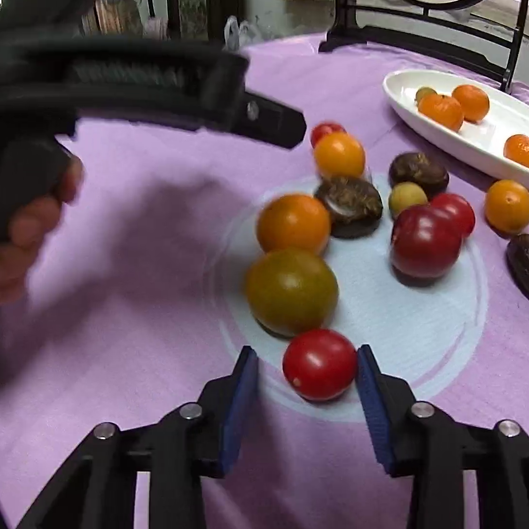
How wide must the gripper open to fit around the small red tomato @ <319, 363>?
Best guess: 2.8 centimeters.
Depth estimate for the greenish-orange tomato @ <292, 292>, please.
Close to 11.5 centimeters.
Estimate the real-world distance between the small red tomato @ <319, 363> and the greenish-orange tomato @ <292, 292>.
My estimate is 2.9 centimeters.
Checking: how far is the small red tomato @ <319, 363> from my camera right now?
It's 10.5 centimeters away.
